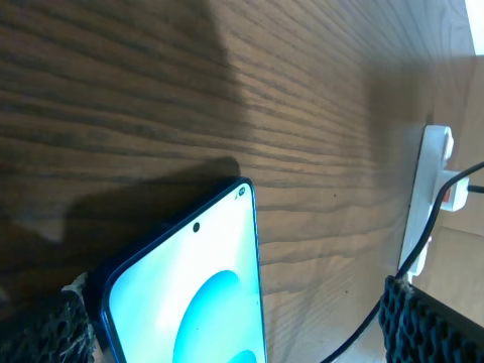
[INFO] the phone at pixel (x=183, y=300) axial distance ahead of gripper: 0.8 centimetres
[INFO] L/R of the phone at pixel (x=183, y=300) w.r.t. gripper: Left
